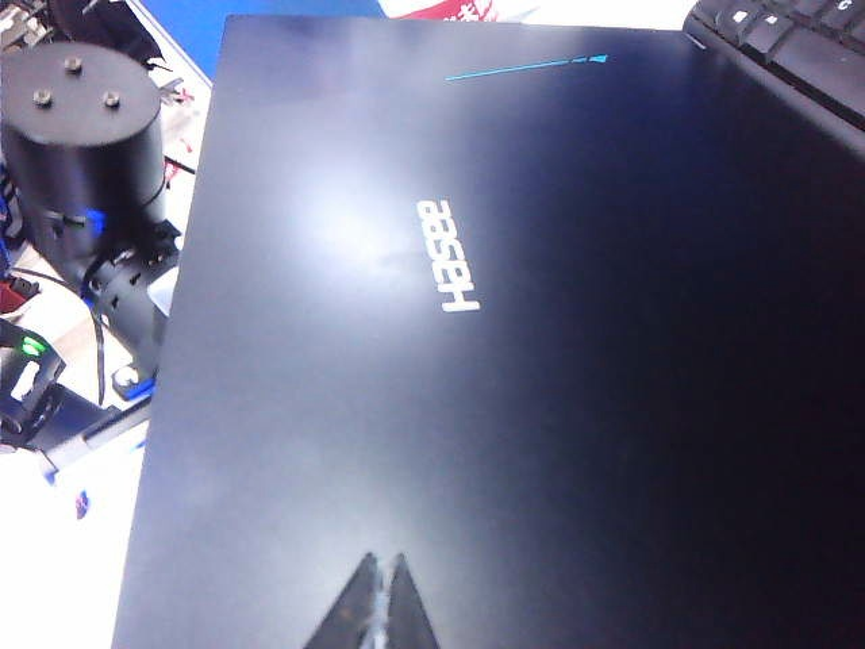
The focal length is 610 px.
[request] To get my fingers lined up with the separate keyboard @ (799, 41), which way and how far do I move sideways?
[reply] Looks like 170mm to the right.
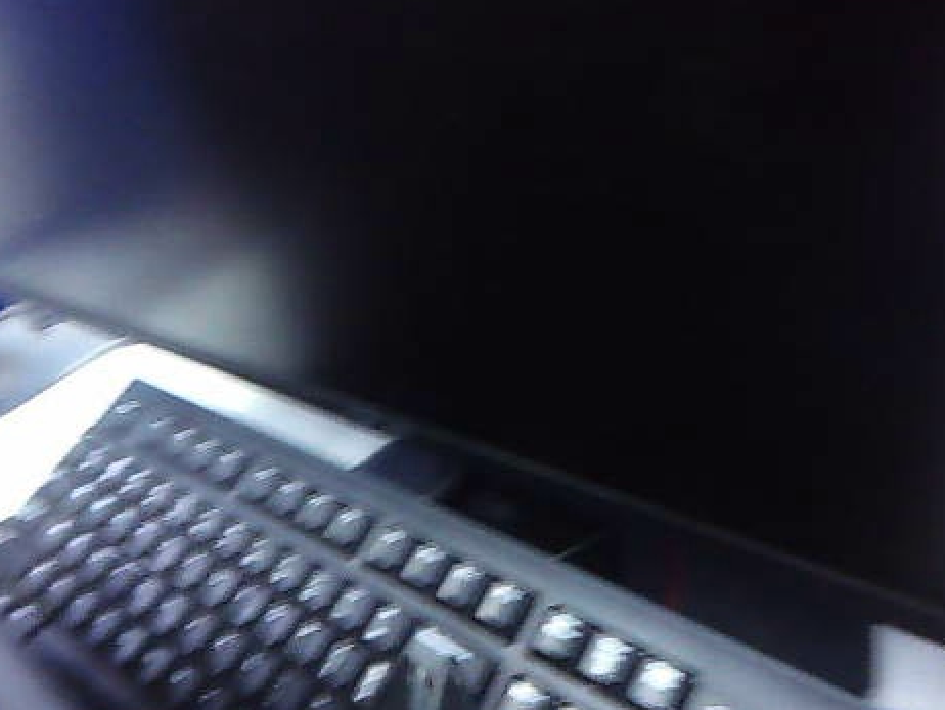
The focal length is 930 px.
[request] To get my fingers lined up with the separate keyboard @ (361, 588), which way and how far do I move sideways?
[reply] Looks like 55mm to the left.
